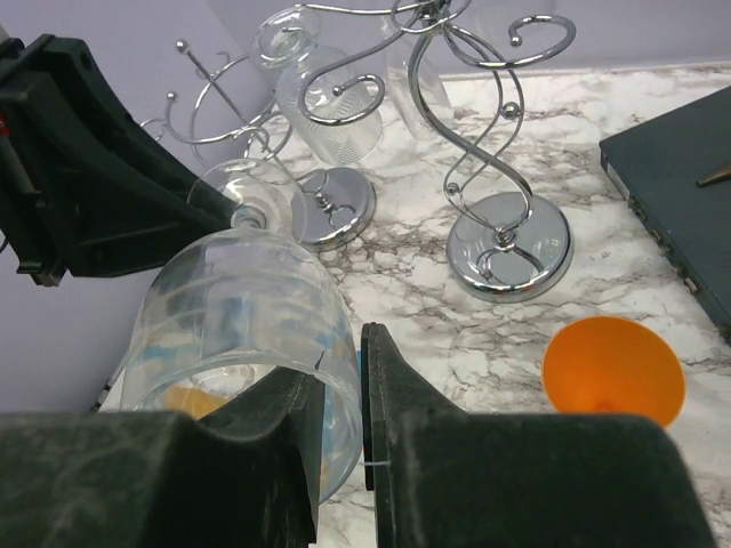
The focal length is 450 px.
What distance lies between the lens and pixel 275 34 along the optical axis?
31.9 centimetres

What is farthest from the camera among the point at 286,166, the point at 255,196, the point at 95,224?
the point at 286,166

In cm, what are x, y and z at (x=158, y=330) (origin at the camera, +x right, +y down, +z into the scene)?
(-5.9, 1.5, 12.5)

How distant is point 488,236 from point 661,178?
188 mm

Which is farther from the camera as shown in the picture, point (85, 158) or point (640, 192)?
point (640, 192)

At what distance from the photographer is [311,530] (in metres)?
0.089

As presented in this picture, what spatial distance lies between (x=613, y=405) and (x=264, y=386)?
33.5 cm

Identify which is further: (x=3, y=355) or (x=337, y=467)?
(x=3, y=355)

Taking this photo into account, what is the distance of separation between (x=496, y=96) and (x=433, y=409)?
688 mm

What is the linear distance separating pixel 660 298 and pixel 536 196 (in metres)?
0.177

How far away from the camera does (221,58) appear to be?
844 millimetres

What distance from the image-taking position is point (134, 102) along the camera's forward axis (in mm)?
722

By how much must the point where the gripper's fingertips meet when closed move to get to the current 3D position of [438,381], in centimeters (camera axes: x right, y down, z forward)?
(8.3, 9.8, 35.3)

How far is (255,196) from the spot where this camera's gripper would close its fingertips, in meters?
0.155

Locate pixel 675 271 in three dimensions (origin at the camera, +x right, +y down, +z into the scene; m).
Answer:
(0.306, -0.006, 0.442)

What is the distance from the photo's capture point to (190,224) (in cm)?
23.4

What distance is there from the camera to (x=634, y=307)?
45.6cm

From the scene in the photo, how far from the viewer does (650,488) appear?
2.9 cm

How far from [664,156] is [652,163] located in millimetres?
13

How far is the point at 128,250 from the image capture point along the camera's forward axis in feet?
0.776

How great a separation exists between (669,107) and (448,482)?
0.671 meters

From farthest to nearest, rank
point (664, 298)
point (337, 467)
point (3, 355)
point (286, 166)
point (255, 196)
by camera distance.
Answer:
point (286, 166)
point (3, 355)
point (664, 298)
point (255, 196)
point (337, 467)

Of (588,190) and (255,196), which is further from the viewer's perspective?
(588,190)

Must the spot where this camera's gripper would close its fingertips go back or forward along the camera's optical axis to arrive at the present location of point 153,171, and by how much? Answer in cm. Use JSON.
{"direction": "forward", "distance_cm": 8.4}

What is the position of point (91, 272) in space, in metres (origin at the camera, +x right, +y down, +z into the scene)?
(-0.142, -0.003, 0.228)

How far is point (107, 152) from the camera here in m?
0.205

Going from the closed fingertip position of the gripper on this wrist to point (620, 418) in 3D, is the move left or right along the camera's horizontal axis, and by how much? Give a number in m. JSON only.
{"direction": "right", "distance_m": 0.025}
